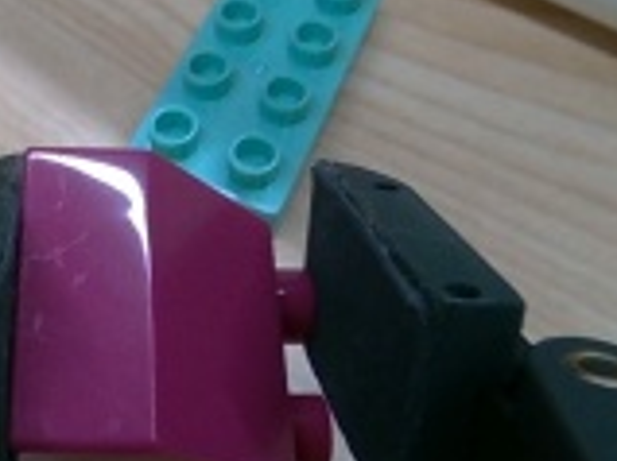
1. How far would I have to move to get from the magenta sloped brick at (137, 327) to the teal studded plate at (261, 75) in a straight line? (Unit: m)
It comes to 0.096 meters.
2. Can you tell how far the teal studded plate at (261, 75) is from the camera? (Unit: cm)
Somewhere near 17.1 centimeters.
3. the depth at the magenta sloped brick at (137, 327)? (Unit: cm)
Around 8.4 centimeters.
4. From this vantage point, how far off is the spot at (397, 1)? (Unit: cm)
Maybe 19.9 centimeters.
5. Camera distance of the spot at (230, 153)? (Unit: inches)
Roughly 6.1 inches.
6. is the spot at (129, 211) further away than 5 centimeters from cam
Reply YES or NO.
YES
